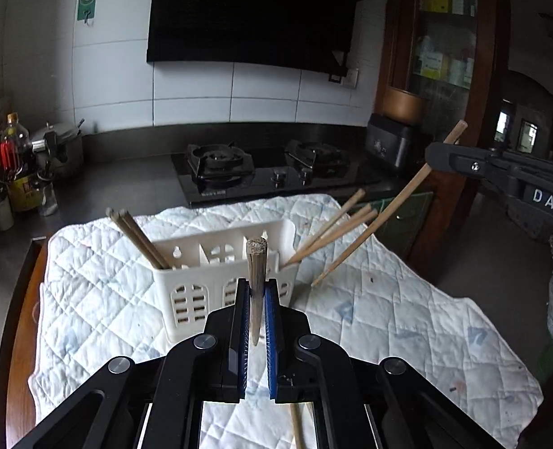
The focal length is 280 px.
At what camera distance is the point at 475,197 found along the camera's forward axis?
4.167 ft

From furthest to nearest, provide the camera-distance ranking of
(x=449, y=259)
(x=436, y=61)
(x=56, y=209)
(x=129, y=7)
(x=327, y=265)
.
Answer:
(x=449, y=259) > (x=436, y=61) > (x=129, y=7) > (x=56, y=209) > (x=327, y=265)

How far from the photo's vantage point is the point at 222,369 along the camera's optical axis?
0.071m

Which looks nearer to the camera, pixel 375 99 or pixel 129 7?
pixel 129 7

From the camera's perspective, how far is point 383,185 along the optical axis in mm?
1036

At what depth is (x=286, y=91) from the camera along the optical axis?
1.170 meters

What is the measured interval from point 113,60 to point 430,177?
1.473m

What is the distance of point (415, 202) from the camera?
3.705 feet

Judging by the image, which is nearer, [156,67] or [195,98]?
[156,67]

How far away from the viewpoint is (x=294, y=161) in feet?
3.675

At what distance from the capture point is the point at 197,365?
6.9 cm

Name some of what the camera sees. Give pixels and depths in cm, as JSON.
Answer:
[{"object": "quilted cloth", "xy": [412, 322], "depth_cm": 42.4}, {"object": "white utensil holder", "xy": [219, 281], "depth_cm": 30.6}]

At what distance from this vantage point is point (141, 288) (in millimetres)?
417

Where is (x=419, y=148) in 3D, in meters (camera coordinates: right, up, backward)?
(0.641, 0.330, -1.086)

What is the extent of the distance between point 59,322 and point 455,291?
6.281 ft

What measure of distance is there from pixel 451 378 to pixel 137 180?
0.965 m

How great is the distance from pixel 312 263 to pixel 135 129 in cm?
85.7

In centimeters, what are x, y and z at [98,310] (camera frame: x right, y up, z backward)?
(-27.8, -13.8, -35.8)
